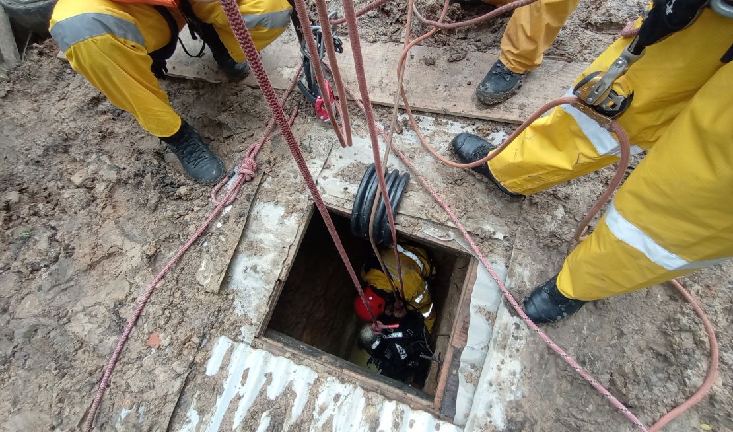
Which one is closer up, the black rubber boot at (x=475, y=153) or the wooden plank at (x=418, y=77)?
The black rubber boot.
